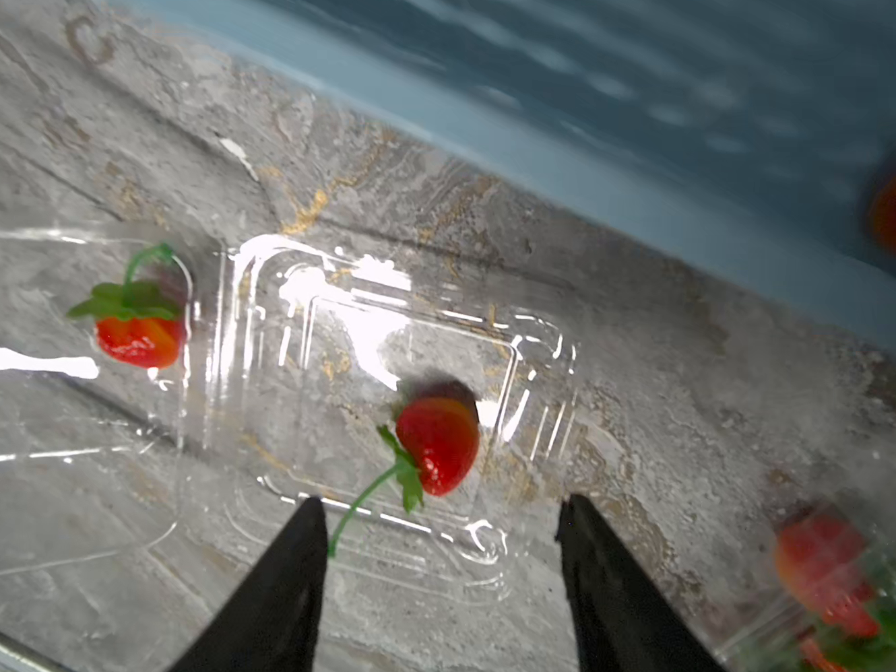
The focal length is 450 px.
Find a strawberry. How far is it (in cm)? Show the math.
Location: (137, 316)
Edge pixels: (120, 283), (181, 346)
Span in pixels = sqrt((181 - 120)**2 + (346 - 283)**2) = 88 px
Real span ~ 2.8 cm
Distance = focal length * real span / span in pixels = 450 * 2.8 / 88 = 14.3 cm
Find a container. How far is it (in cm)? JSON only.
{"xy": [11, 453], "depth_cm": 17.2}
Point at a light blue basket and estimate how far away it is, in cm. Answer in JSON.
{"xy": [685, 46], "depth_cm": 11.5}
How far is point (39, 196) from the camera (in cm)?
14.3
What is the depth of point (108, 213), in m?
0.142
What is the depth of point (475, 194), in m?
0.130
